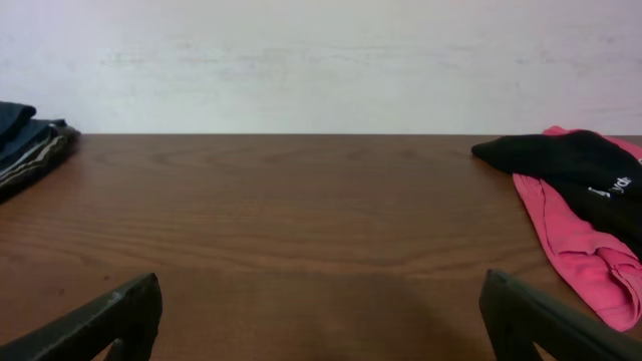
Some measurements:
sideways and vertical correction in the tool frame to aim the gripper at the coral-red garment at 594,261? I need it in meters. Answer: Go 0.259 m right and 0.125 m down.
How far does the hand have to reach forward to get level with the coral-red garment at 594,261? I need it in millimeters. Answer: Close to 174 mm.
